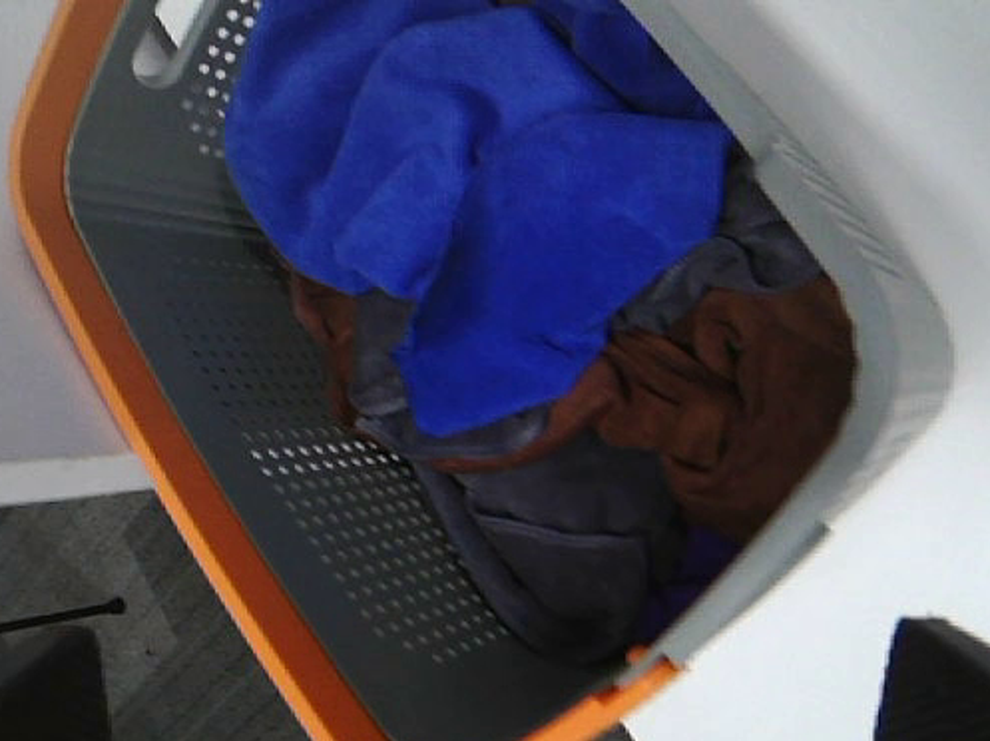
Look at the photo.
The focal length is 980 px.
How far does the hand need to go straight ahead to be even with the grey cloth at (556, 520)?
11.9 inches from the fingertips.
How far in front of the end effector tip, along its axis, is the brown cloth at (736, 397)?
11.8 inches more.
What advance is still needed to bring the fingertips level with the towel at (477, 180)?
Something like 14.0 inches.
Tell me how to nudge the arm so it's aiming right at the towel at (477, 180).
The offset is 0.1 inches left and 0.9 inches up.
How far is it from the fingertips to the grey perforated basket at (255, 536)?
The fingertips are 12.4 inches from the grey perforated basket at (255, 536).
